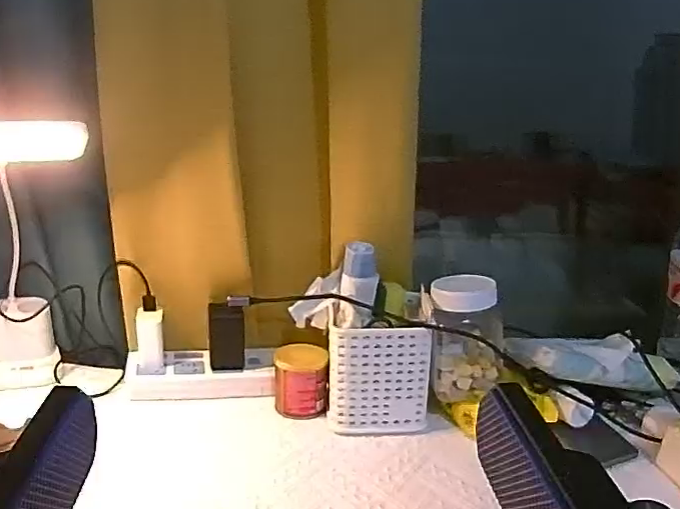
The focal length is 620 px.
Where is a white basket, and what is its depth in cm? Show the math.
Position in the image: (380, 376)
Edges: (329, 381), (429, 381)
Apparent size = 429 - 329 = 100 px
Actual size ≈ 10.0 cm
Depth = focal length * actual size / apparent size = 620 * 10.0 / 100 = 62.0 cm
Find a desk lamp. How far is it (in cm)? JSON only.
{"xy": [18, 354], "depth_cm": 66.8}
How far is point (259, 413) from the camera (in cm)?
64.4
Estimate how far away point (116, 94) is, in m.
0.62
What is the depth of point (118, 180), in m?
0.65
